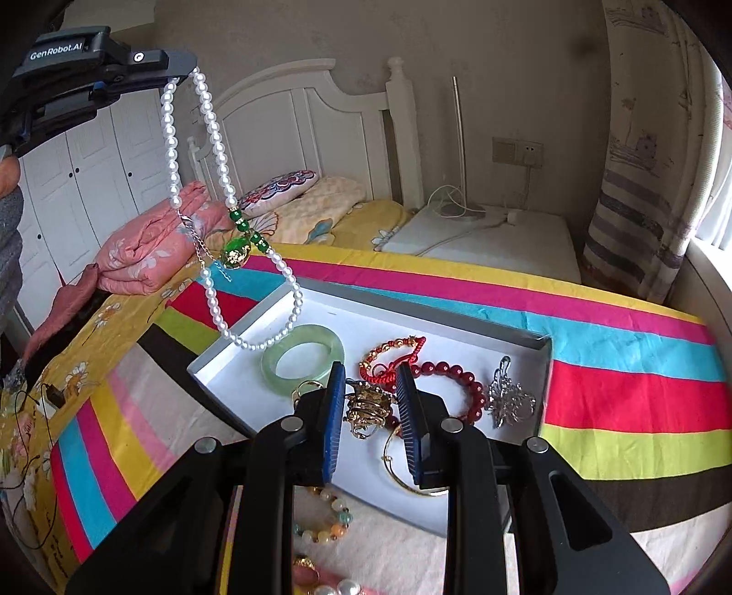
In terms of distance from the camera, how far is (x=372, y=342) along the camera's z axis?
26.7cm

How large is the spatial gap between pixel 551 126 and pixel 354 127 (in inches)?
27.76

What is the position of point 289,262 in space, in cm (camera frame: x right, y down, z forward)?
(-12.4, -6.4, 43.6)

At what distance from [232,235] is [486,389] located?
101.0 centimetres

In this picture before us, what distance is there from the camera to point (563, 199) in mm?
735

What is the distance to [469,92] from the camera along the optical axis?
0.682 m

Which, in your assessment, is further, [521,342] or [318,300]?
[318,300]

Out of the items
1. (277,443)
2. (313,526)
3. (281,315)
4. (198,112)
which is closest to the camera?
(277,443)

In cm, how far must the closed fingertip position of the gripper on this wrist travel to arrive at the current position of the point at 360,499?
9.4

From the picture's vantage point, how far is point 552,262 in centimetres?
57.6

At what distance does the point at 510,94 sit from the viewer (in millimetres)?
618

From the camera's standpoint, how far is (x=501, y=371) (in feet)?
0.660

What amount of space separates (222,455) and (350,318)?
0.787ft

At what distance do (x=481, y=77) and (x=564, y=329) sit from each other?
0.854 m

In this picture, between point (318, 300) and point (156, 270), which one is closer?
point (318, 300)

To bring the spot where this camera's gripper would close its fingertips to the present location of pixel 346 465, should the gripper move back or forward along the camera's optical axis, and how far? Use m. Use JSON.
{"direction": "forward", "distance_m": 0.046}

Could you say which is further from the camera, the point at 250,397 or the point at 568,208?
the point at 568,208

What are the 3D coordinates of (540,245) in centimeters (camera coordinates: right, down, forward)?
(45.7, -15.1, 63.6)

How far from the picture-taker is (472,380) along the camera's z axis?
8.08 inches

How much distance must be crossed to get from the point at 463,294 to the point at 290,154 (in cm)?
114.9

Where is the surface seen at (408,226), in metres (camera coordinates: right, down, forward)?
(0.122, -0.230, 0.822)

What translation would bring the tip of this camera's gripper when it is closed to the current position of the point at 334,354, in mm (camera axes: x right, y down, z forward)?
(-30, 9, 112)

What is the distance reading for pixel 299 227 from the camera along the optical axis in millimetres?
841

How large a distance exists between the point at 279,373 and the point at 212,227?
3.617 feet

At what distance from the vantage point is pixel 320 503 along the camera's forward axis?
0.506ft

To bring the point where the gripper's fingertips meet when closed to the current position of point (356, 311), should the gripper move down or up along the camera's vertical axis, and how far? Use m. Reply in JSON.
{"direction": "up", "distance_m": 0.027}

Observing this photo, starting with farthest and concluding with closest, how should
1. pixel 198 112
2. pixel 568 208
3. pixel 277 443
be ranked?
pixel 198 112 > pixel 568 208 > pixel 277 443
